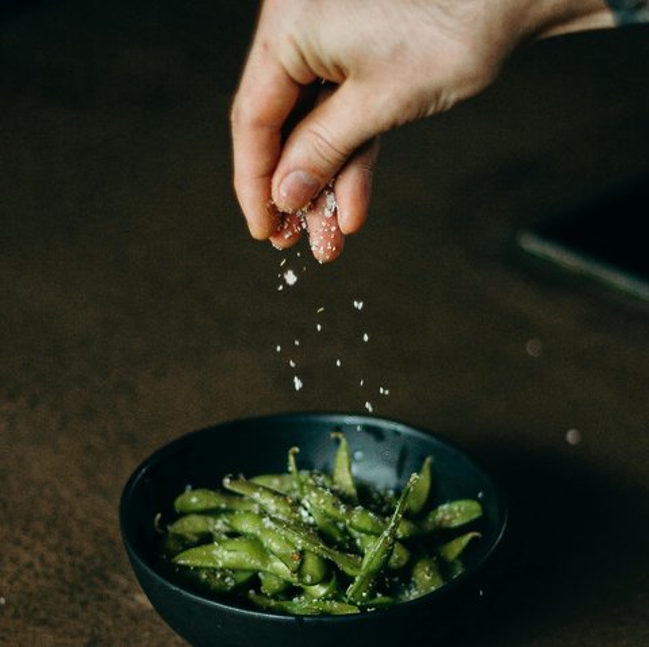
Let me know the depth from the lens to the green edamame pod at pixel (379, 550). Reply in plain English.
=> 654 millimeters.
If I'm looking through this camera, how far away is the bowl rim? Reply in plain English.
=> It's about 743 millimeters away.
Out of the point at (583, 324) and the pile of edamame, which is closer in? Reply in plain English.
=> The pile of edamame is closer.
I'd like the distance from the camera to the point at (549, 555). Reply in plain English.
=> Around 759 millimeters.
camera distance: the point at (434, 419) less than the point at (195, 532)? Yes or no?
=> no
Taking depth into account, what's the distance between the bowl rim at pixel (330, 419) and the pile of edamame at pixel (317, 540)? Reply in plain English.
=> I'd say 81 millimeters.
